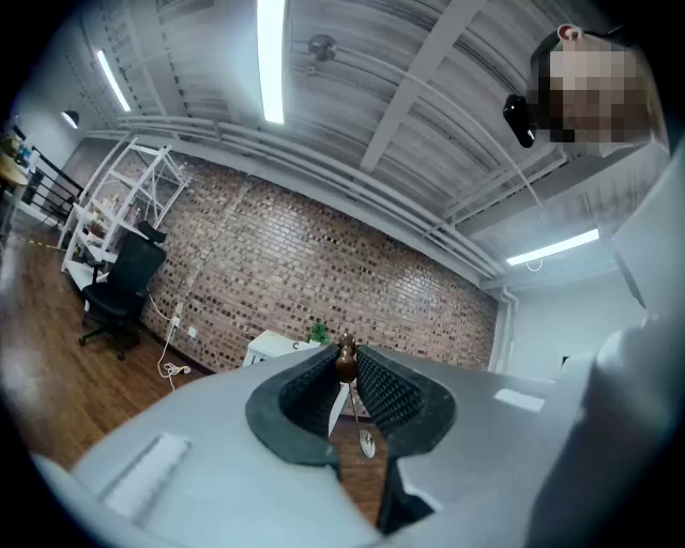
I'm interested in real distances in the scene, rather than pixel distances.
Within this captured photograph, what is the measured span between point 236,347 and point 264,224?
136.5 centimetres

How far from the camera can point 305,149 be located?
4.702 feet

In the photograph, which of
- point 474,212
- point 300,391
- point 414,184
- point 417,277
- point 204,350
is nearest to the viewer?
point 300,391

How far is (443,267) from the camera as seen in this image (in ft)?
7.543

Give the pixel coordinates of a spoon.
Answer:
(367, 441)

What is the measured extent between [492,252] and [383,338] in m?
2.340

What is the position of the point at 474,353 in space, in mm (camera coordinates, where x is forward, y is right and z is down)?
(2186, 2280, 1451)

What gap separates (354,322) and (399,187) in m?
1.818

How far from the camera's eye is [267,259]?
163.8 centimetres

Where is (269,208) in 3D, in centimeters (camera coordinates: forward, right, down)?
(174.9, -88.6, -74.5)

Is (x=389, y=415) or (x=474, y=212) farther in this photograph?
(x=474, y=212)

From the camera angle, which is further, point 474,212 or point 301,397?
point 474,212

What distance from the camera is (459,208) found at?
1.592 metres

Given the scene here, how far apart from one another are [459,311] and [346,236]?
2142 millimetres

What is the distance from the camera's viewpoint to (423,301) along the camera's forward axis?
2.061 metres

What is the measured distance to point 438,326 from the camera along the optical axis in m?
2.057

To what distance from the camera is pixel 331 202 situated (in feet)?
6.471

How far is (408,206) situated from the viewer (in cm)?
170.0
